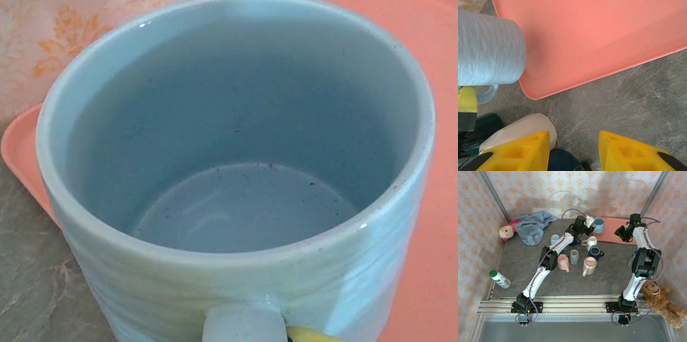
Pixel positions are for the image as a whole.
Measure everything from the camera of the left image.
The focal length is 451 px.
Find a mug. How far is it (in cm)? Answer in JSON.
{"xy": [243, 164], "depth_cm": 16.1}
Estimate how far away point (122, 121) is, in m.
0.130
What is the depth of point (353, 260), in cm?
8.6
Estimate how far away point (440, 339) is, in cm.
20.1
